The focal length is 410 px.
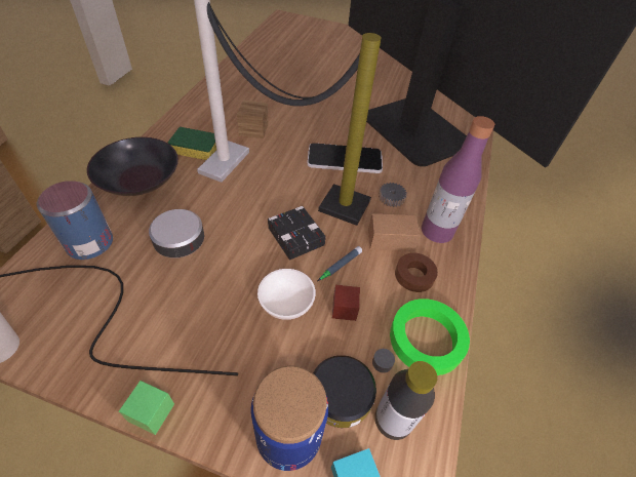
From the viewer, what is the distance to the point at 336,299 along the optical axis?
23.93 inches

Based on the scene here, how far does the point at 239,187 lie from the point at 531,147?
53.0 cm

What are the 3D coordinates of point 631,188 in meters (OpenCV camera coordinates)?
(1.592, -0.256, 2.108)

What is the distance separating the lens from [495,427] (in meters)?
1.308

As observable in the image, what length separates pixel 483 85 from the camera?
750 millimetres

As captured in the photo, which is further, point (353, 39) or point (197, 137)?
point (353, 39)

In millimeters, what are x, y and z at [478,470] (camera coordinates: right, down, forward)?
(474, 684, 1226)

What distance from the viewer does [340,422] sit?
506 millimetres

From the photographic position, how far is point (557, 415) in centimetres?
134.3

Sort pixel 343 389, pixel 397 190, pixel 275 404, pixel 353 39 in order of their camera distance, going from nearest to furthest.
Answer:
pixel 275 404
pixel 343 389
pixel 397 190
pixel 353 39

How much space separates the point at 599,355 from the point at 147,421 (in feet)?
5.217

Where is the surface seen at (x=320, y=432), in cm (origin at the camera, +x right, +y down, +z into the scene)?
(0.3, 19.8, 42.3)

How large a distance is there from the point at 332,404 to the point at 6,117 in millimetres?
2475

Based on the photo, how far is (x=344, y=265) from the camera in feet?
2.251

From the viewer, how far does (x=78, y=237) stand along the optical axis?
24.61 inches

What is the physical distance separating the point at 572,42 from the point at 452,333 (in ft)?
1.492

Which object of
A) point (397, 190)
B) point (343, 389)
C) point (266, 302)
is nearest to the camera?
point (343, 389)

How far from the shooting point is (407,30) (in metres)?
0.858

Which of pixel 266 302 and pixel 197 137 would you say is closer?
pixel 266 302

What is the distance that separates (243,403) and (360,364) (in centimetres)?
16.1

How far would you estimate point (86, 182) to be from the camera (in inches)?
74.46

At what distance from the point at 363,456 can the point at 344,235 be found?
36.4 cm
